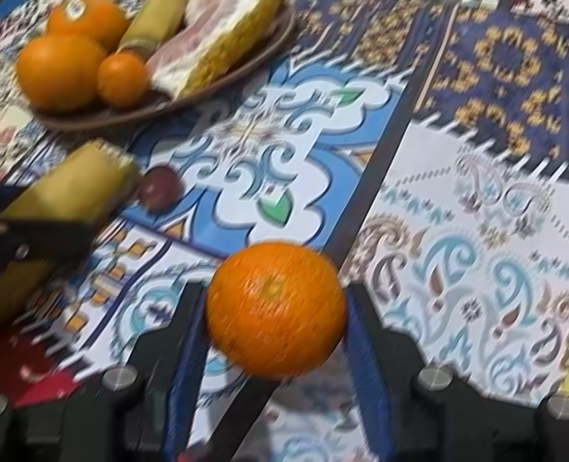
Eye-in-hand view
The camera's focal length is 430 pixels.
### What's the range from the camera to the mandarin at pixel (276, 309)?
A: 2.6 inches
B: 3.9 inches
B

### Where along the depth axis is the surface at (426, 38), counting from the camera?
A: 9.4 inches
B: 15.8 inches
A

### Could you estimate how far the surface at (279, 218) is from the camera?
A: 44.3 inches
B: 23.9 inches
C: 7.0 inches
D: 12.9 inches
C

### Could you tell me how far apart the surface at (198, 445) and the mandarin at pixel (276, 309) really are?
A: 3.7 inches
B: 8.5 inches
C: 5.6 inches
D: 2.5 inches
D

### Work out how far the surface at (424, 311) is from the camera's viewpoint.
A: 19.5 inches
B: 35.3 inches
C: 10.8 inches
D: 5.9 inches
D

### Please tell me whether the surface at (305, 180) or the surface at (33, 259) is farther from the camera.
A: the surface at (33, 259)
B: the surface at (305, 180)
B

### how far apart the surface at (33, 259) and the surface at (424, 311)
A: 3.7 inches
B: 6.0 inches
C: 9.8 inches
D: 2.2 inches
B

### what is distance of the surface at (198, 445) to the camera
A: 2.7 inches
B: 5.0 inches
B

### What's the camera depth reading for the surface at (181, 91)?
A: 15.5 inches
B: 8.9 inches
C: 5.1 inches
B

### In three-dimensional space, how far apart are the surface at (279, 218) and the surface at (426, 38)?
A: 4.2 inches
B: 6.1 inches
B

